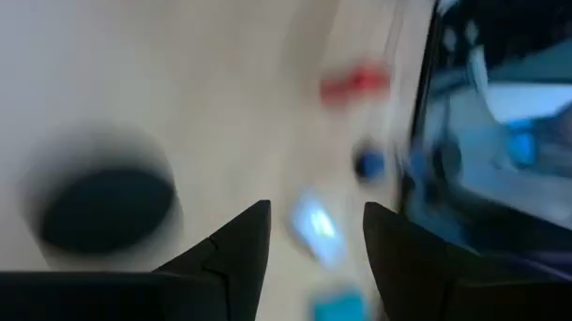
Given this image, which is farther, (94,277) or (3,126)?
(3,126)

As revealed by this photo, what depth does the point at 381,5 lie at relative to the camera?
40.8 centimetres

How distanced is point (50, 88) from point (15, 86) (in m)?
0.015

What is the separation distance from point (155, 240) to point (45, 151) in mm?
84

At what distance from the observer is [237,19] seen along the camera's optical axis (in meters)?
0.262

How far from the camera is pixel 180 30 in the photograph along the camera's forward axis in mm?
229

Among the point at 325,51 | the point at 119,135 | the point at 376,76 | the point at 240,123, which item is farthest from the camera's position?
the point at 325,51

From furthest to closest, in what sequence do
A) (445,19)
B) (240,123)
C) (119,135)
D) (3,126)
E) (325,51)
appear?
(445,19) > (325,51) > (240,123) > (119,135) > (3,126)

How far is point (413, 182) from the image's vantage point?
41.0cm

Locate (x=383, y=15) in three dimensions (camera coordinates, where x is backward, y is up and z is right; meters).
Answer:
(-0.408, 0.197, 0.131)

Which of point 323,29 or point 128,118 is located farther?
point 323,29

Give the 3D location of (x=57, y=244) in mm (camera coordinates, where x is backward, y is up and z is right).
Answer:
(-173, -48, -131)

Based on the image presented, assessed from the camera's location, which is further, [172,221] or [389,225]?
[172,221]

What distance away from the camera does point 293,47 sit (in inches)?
11.84

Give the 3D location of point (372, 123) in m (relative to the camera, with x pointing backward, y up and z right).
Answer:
(-0.376, 0.046, 0.107)

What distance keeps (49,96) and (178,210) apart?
104 mm

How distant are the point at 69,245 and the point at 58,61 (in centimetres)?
11.0

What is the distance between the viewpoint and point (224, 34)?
0.253m

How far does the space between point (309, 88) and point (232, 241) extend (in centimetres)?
26.0

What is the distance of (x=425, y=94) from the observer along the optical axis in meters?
0.464

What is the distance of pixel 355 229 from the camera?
34.1 centimetres

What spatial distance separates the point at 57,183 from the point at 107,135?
1.56 inches

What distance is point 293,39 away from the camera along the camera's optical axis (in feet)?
0.989
